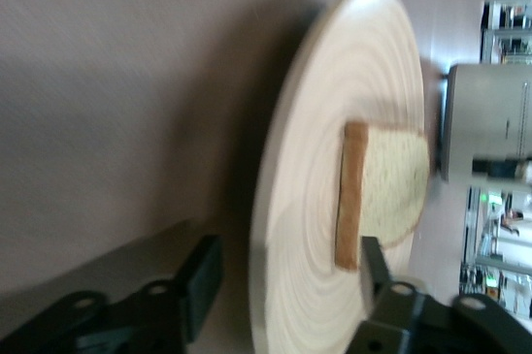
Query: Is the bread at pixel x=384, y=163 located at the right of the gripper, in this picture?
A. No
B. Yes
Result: B
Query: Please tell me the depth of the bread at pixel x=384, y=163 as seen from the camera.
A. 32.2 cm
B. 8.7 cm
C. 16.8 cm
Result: A
